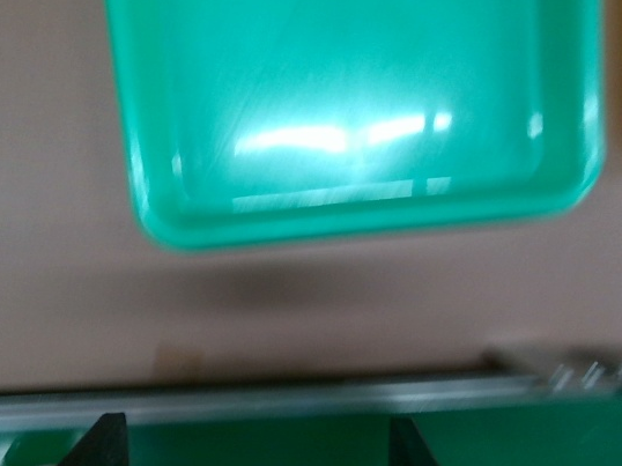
The axial distance from the jaws to the green tray at [293, 112] is 4.4in.
In the photo, the green tray at [293, 112] is found to the right of the gripper.
